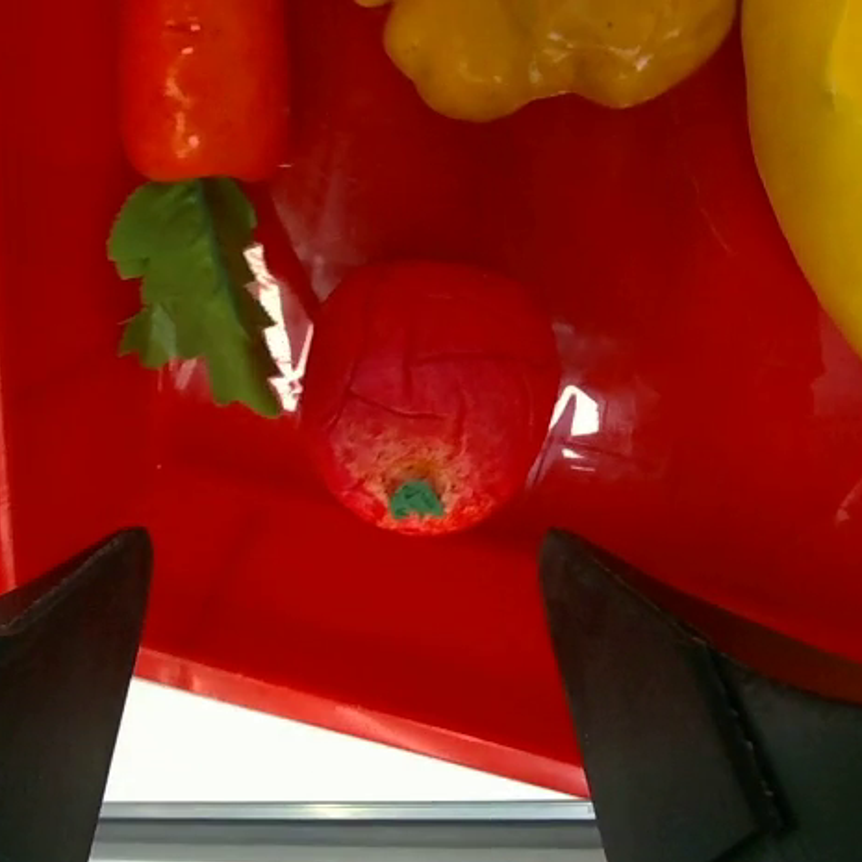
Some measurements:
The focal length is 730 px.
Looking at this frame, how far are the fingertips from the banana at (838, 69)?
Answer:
Roughly 121 mm.
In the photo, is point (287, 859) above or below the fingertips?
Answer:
Below.
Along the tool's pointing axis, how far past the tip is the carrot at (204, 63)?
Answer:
Roughly 81 mm.
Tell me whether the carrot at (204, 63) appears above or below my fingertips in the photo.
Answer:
Above.
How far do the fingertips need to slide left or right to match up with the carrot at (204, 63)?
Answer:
Left 29 mm.
